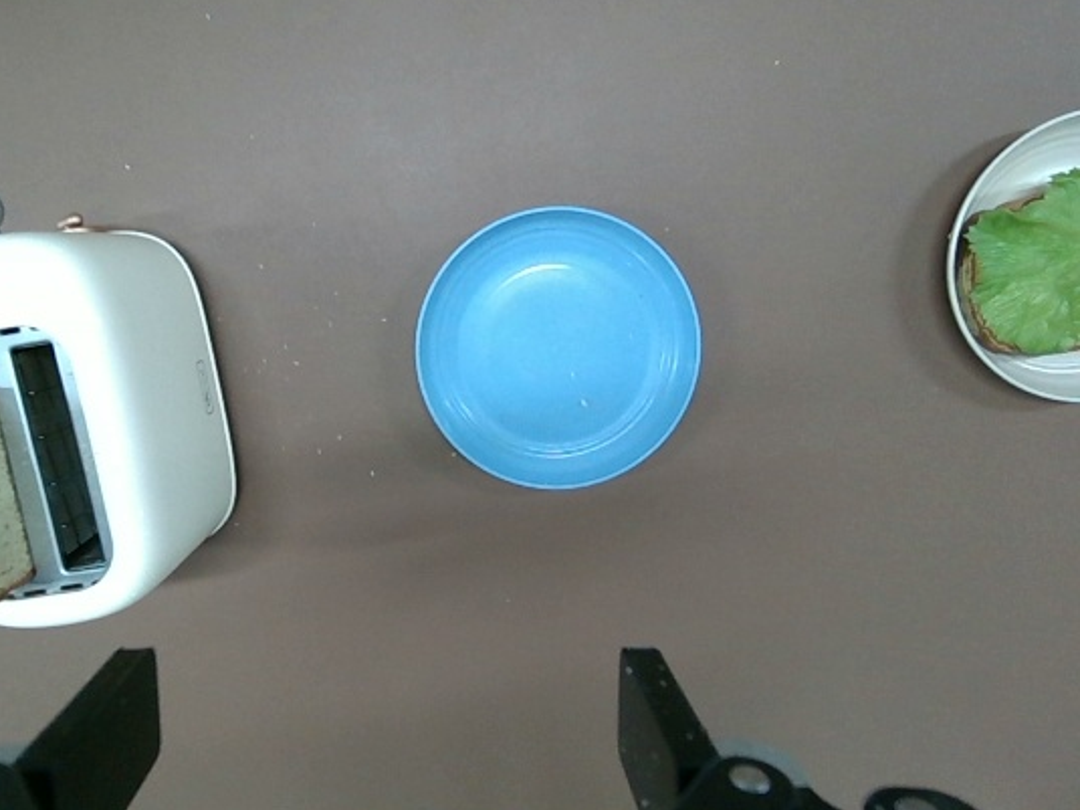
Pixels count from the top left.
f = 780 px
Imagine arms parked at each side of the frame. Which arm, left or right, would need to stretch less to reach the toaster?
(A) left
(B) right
(A)
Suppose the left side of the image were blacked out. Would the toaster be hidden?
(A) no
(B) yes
(B)
